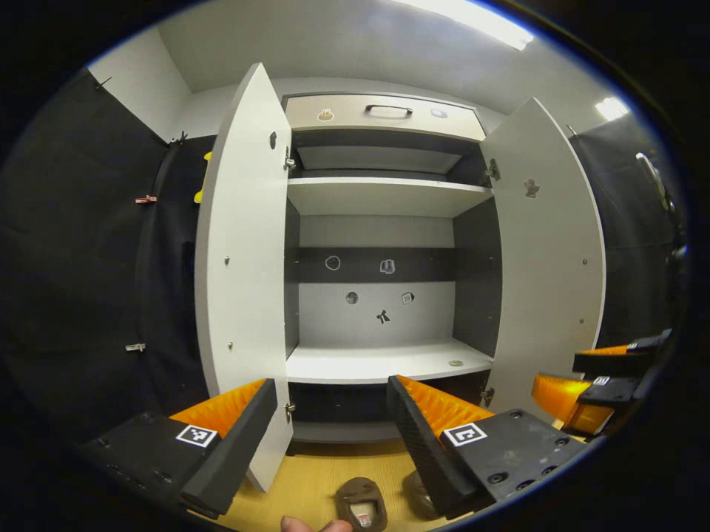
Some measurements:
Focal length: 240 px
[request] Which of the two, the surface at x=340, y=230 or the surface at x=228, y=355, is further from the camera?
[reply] the surface at x=340, y=230
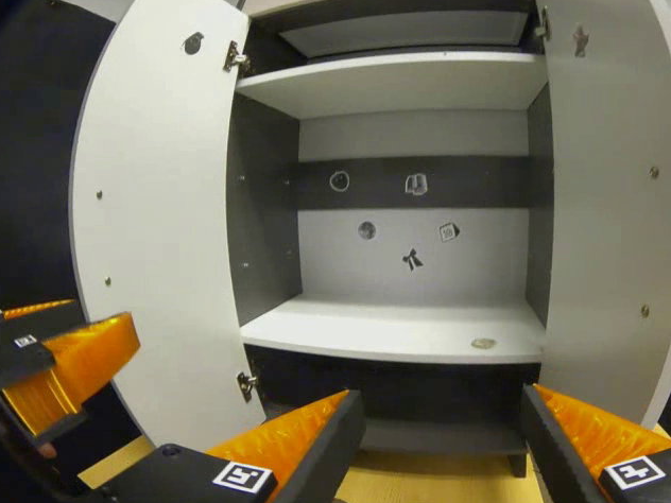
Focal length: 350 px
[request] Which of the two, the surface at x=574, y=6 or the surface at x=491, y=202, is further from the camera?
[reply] the surface at x=491, y=202
